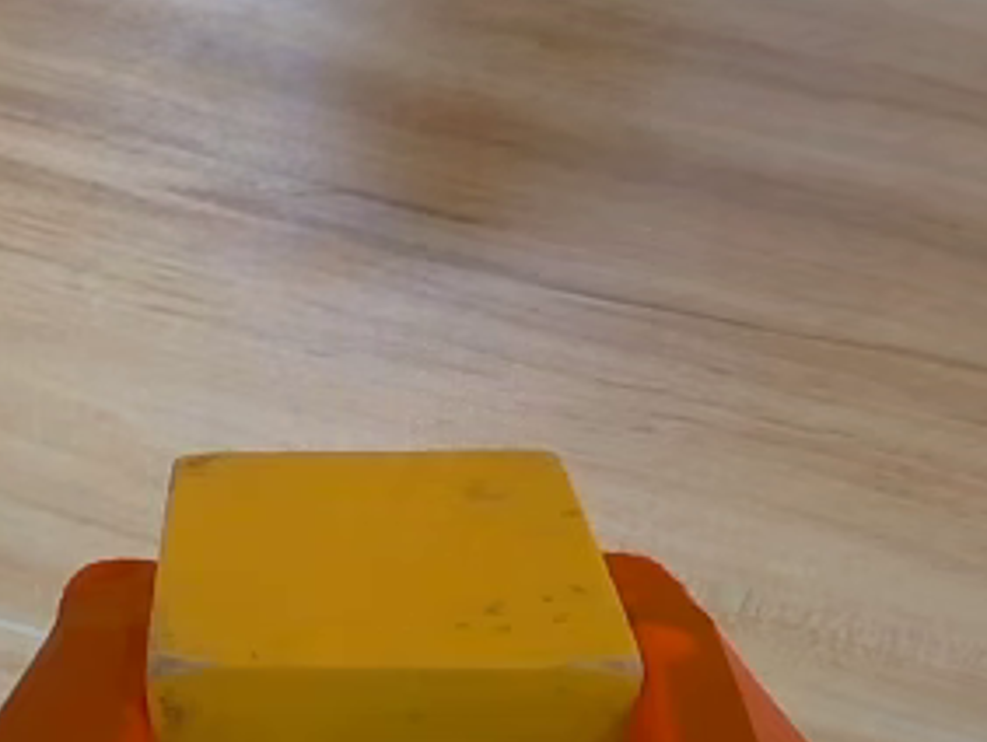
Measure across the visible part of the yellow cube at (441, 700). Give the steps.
Actual span ≈ 4.3 cm
Edge pixels: (148, 700), (638, 700)
Span in pixels = 638 − 148 = 490 px
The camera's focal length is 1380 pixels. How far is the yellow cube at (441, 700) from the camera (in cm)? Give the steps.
Depth = focal length × actual span / span in pixels = 1380 × 4.3 / 490 = 12.1 cm
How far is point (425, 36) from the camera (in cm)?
21.0
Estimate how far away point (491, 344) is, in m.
0.234
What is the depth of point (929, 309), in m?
0.222
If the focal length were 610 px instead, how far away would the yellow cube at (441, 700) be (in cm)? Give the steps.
Depth = focal length × actual span / span in pixels = 610 × 4.3 / 490 = 5.4 cm
